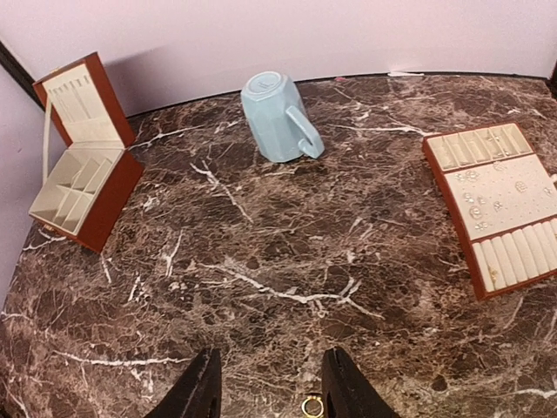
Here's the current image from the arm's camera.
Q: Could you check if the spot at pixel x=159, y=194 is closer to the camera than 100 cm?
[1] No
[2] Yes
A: [2] Yes
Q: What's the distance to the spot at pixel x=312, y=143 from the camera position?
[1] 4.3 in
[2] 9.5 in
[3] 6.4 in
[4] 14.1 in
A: [4] 14.1 in
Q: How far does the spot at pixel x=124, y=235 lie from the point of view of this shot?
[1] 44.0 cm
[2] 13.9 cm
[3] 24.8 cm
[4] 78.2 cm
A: [1] 44.0 cm
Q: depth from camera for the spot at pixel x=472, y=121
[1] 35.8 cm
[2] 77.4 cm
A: [1] 35.8 cm
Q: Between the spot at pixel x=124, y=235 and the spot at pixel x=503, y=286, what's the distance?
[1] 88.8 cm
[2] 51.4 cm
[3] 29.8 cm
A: [2] 51.4 cm
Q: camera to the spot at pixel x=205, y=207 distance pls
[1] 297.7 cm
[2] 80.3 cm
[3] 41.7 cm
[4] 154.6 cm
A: [3] 41.7 cm
